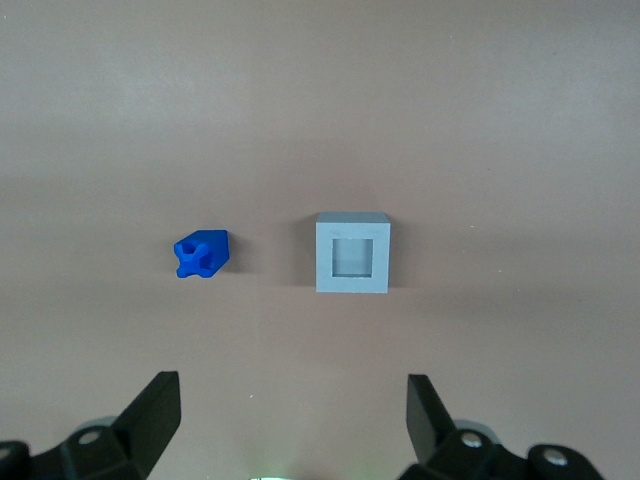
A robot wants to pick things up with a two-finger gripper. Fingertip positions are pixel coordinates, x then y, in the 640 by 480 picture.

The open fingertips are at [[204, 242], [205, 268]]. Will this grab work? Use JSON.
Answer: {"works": false, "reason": "too_narrow"}

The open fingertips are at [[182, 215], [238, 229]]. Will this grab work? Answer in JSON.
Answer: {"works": false, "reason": "misses"}

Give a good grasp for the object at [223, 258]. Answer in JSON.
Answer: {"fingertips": [[197, 227], [197, 283]]}

